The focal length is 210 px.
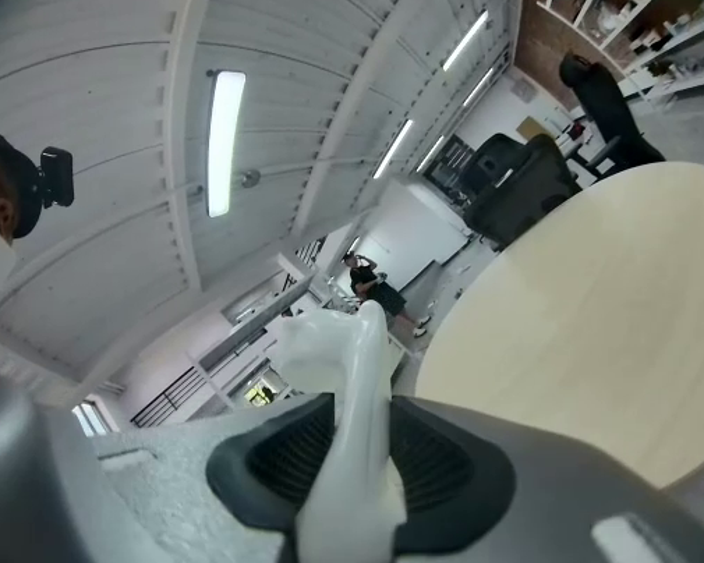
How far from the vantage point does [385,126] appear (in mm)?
3252

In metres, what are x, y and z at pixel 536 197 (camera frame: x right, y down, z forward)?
(0.738, -0.353, 0.662)

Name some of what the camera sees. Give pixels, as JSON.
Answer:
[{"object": "soap dish", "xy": [356, 402]}]

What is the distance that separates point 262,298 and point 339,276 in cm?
467.9

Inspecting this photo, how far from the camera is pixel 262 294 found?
853.0cm

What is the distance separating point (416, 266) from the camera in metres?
5.45

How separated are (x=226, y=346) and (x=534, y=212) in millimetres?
2632

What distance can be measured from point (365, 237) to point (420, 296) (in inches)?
87.17

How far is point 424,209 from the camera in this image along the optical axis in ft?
15.60

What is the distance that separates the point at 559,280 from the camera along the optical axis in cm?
38.7

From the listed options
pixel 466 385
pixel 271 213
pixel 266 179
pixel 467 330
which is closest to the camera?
pixel 466 385

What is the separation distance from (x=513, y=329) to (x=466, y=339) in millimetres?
175

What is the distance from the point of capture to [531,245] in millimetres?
622

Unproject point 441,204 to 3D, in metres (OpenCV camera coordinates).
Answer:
(2.222, -1.969, 4.946)

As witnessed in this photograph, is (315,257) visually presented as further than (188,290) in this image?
Yes

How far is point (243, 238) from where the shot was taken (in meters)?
2.74

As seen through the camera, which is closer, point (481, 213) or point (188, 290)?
point (481, 213)

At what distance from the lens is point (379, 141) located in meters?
3.54
